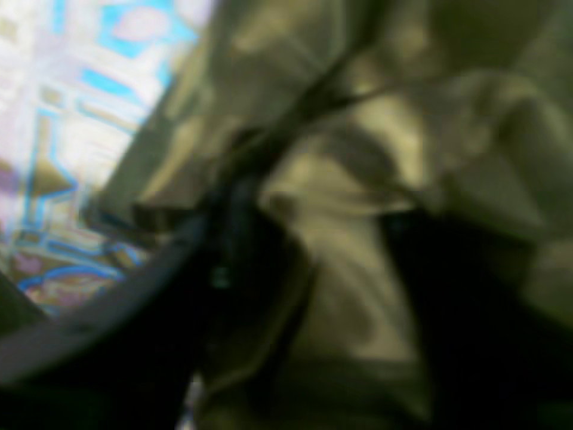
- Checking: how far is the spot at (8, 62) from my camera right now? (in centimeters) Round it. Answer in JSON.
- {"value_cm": 12}
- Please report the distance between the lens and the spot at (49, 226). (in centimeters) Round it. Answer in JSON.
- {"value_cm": 16}
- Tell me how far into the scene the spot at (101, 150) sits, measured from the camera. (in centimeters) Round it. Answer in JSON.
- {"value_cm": 13}
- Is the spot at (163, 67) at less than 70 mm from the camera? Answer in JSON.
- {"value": false}
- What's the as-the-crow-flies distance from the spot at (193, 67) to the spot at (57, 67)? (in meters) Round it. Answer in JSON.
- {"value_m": 0.05}
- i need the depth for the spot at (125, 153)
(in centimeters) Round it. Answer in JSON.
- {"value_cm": 13}
